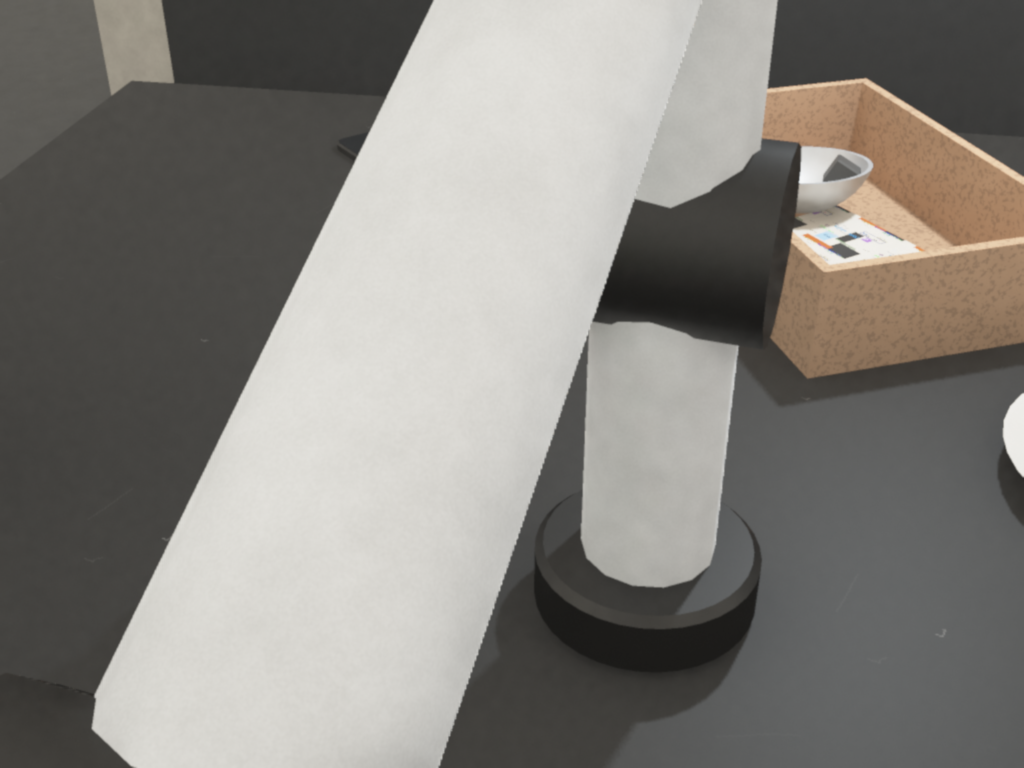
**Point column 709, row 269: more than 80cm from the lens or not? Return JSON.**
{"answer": false}

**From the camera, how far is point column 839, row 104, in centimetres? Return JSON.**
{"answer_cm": 101.0}

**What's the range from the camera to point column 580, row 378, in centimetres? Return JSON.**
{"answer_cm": 76.6}

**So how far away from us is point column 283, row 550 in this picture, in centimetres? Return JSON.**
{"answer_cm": 20.9}

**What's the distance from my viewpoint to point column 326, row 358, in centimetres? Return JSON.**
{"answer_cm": 22.8}

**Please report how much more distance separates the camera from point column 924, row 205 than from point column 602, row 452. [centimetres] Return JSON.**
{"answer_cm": 41.8}

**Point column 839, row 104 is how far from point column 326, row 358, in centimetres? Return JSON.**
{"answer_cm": 87.0}

